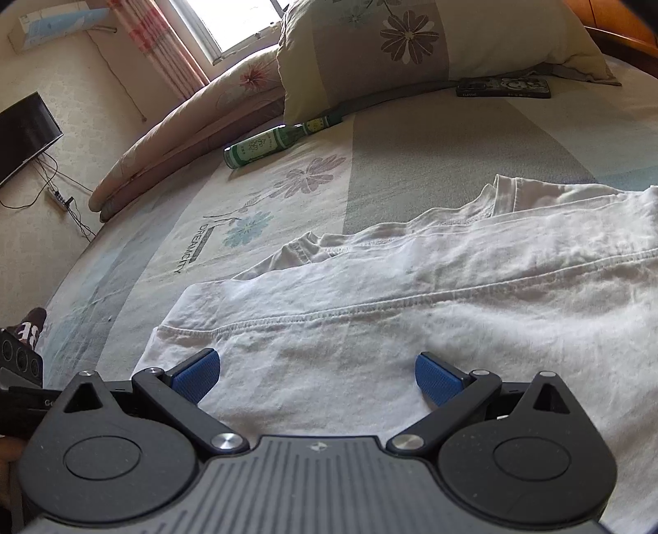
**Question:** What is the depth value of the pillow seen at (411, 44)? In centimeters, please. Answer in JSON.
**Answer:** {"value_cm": 38.8}

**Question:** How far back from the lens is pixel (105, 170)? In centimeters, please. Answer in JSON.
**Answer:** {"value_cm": 174.9}

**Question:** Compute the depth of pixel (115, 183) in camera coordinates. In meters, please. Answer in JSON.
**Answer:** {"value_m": 1.031}

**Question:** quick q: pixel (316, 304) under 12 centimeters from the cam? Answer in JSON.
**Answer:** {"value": false}

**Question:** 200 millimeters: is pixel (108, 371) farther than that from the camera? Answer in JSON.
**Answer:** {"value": true}

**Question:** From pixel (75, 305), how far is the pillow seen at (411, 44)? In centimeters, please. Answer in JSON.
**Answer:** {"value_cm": 90.5}

